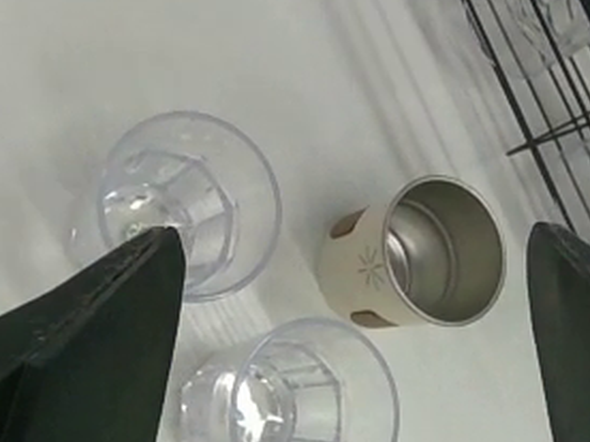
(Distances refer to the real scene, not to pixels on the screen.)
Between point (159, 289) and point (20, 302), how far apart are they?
29.6 cm

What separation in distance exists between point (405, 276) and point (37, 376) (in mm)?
406

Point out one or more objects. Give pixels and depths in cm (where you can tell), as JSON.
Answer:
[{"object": "clear cups", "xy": [187, 199]}, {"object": "tan cup", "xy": [417, 248], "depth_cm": 48.4}]

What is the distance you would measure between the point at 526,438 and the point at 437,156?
0.187 m

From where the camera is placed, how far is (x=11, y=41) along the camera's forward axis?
1.409 ft

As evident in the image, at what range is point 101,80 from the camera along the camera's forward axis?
448 millimetres

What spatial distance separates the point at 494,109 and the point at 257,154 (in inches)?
9.73

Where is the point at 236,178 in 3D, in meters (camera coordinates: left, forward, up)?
(0.028, 0.403, 0.021)

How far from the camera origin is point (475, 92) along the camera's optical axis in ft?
1.856

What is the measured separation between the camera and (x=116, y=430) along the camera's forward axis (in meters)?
0.115

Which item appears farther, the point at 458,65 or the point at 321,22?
the point at 458,65

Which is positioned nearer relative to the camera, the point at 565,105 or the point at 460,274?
the point at 460,274

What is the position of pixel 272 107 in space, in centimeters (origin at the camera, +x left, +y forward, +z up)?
(1.3, 49.1, 6.7)

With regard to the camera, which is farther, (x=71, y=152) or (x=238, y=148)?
(x=71, y=152)

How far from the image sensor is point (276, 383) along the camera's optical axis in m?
0.426

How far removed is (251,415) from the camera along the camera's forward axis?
1.402 feet

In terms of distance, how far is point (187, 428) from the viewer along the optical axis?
43.3 centimetres

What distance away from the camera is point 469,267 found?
0.466m
